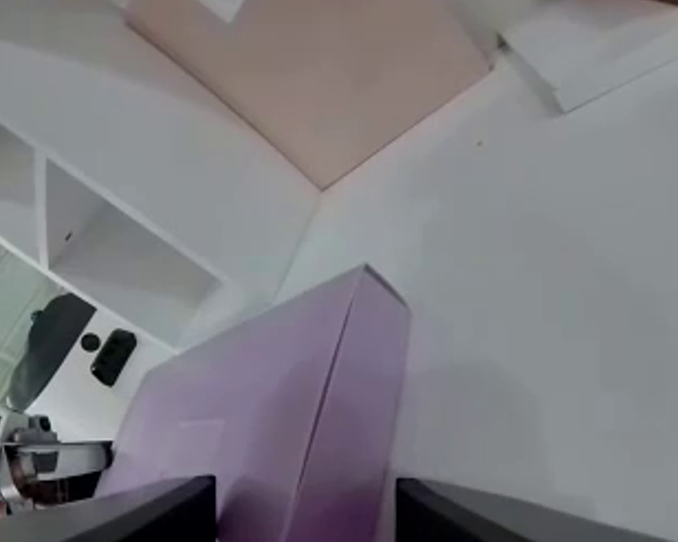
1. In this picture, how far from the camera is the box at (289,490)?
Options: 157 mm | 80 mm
80 mm
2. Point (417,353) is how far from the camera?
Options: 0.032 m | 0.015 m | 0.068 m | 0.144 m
0.144 m
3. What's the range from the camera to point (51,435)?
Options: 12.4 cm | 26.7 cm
26.7 cm
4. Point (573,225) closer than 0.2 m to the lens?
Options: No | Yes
Yes
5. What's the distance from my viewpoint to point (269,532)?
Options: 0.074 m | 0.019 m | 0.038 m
0.074 m
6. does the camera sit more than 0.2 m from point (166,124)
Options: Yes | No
Yes
